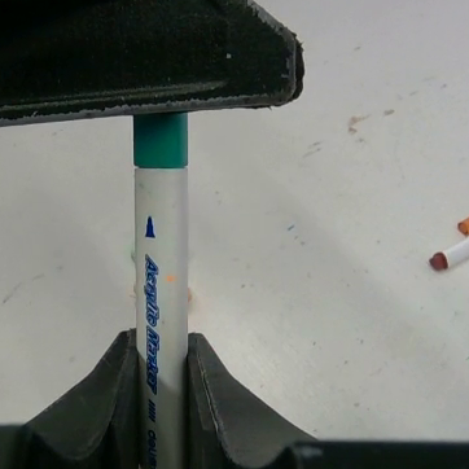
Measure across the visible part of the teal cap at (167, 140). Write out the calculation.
Physical span ≈ 1.1 cm
Endpoints: (134, 140), (187, 140)
Span in the image = 187 − 134 = 53 px
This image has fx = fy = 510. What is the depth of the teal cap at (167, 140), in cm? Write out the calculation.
Distance = focal length × physical span ÷ span in the image = 510 × 1.1 ÷ 53 = 10.6 cm
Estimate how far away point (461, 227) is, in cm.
36.5
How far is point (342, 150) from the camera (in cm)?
44.1
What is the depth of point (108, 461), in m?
0.07
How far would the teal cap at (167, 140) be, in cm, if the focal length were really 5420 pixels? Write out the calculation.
Distance = focal length × physical span ÷ span in the image = 5420 × 1.1 ÷ 53 = 112.5 cm
